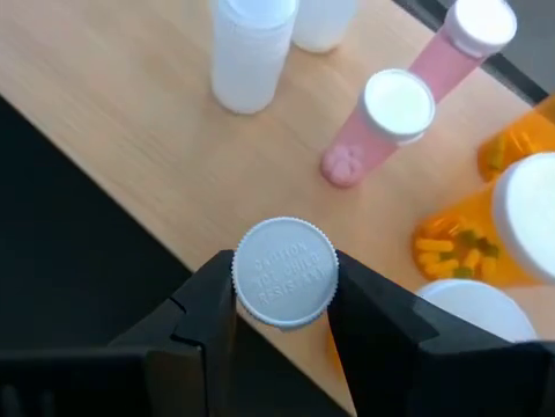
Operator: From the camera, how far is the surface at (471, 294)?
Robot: 4.5 in.
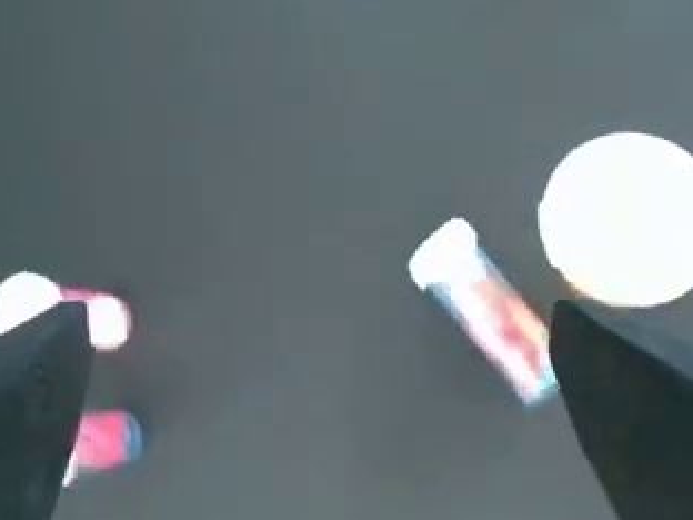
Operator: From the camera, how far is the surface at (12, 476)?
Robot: 3.1 in.
